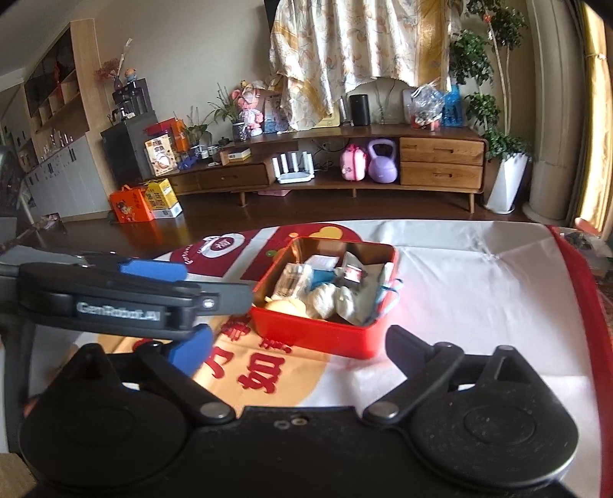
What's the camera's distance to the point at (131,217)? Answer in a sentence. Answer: Seen from the camera, the point at (131,217) lies at a depth of 7.4 ft.
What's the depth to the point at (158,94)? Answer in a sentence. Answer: Relative to the camera, the point at (158,94) sits at a depth of 6.5 ft.
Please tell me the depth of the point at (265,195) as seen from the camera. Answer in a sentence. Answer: The range from the camera to the point at (265,195) is 7.0 ft.
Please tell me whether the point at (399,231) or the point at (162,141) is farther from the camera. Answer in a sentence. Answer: Comparing the point at (162,141) and the point at (399,231), the more distant object is the point at (162,141).
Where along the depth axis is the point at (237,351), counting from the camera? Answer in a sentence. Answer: The estimated depth of the point at (237,351) from the camera is 1.3 ft.
